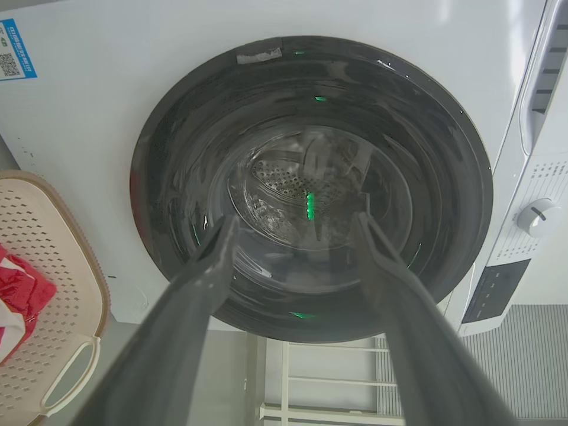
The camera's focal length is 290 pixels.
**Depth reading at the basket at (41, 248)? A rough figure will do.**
Somewhere near 18 inches.

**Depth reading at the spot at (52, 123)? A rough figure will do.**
Somewhere near 16 inches.

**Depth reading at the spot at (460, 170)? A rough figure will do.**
Somewhere near 14 inches.

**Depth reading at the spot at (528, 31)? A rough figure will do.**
Somewhere near 11 inches.

